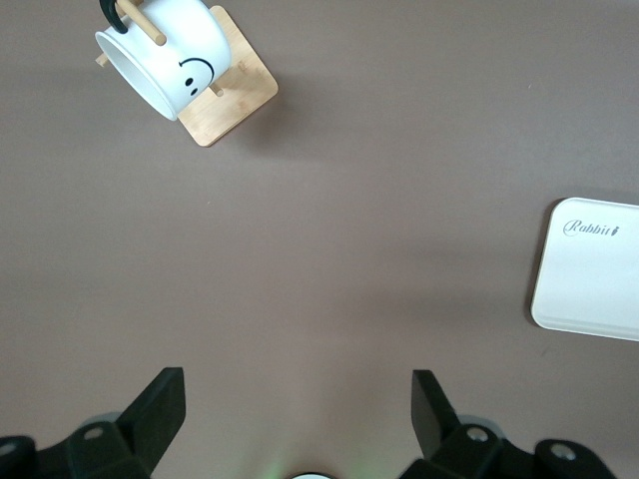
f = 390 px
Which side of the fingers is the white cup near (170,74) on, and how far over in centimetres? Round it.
13 centimeters left

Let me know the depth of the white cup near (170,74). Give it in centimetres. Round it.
approximately 34 centimeters

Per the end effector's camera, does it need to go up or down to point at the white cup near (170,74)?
up

